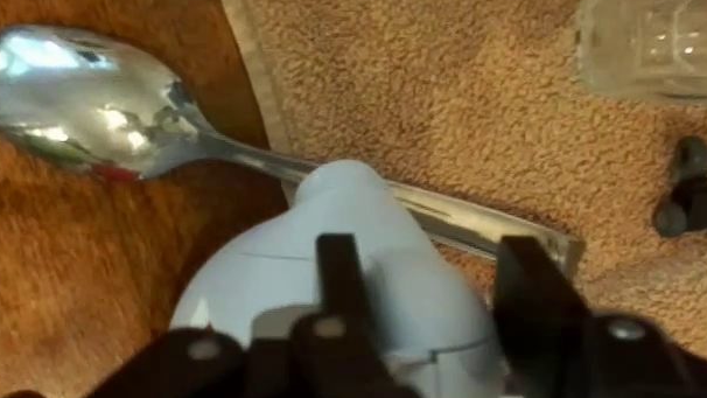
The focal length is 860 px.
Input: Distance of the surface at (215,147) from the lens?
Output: 24.5 centimeters
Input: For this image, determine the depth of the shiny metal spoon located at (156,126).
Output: 23.8 centimeters
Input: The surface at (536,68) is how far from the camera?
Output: 29.0 centimeters
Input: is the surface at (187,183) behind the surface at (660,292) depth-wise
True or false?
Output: False
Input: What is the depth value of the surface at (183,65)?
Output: 25.1 centimeters
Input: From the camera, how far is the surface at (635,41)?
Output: 27.2 centimeters
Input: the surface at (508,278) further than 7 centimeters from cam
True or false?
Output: True
